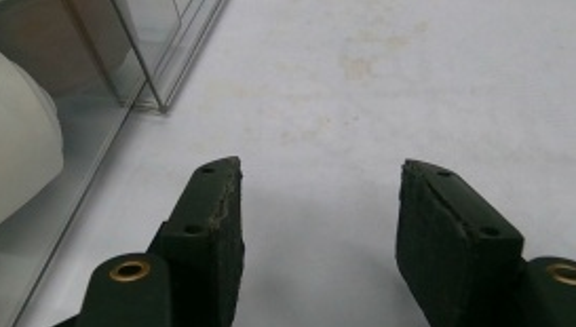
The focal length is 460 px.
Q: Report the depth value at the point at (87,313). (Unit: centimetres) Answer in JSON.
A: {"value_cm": 5.9}
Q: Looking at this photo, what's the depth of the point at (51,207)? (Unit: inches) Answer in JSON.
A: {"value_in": 5.3}
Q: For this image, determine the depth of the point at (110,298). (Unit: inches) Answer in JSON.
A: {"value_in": 2.4}
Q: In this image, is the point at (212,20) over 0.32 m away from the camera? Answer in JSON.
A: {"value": false}
